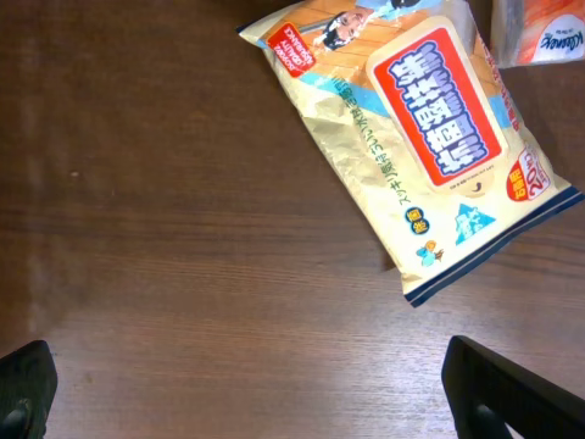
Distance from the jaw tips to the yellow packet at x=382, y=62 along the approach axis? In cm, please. Approximately 17.8 cm.
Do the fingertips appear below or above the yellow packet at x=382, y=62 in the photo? Below.
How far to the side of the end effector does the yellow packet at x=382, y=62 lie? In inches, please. Right: 3.0 in.
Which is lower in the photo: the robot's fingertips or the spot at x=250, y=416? The spot at x=250, y=416.
